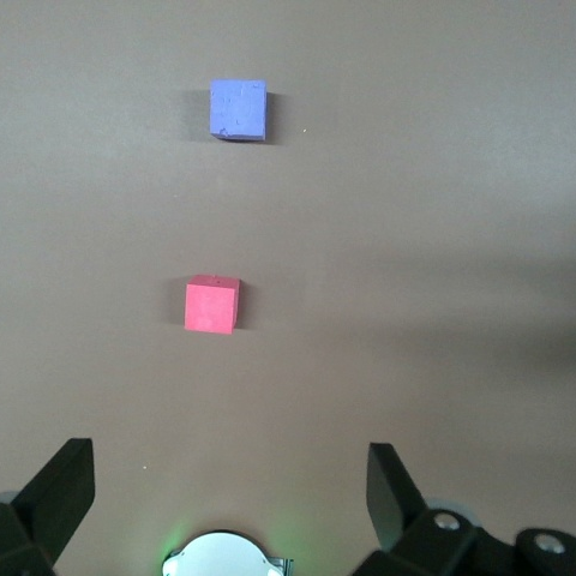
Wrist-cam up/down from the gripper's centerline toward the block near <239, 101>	up
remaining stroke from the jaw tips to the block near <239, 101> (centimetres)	37.6
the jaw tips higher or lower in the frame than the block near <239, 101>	lower
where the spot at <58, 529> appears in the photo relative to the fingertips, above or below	below
